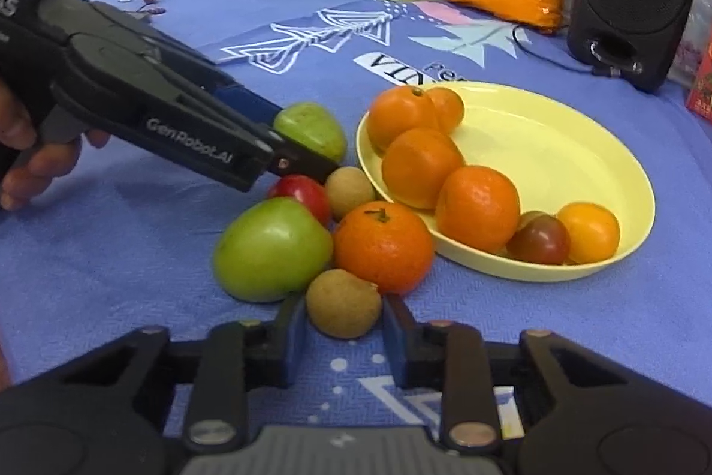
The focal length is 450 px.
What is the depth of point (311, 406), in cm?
13.6
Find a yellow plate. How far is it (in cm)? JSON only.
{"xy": [576, 135], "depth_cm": 28.7}
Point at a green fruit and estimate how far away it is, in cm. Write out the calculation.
Position in the image: (313, 126)
Opposite edges: (282, 110), (346, 144)
Span in the image = √((346 − 282)² + (144 − 110)²) = 72 px
Real span ≈ 3.8 cm
Depth = focal length × real span ÷ span in the image = 450 × 3.8 ÷ 72 = 23.8 cm
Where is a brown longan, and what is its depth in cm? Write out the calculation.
Position in the image: (344, 303)
Opposite edges: (327, 336), (357, 276)
Span in the image = √((357 − 327)² + (336 − 276)²) = 67 px
Real span ≈ 2.4 cm
Depth = focal length × real span ÷ span in the image = 450 × 2.4 ÷ 67 = 16.1 cm
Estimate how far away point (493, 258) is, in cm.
17.9
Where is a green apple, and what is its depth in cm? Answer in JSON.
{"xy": [274, 255], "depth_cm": 15.9}
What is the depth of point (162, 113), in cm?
13.9
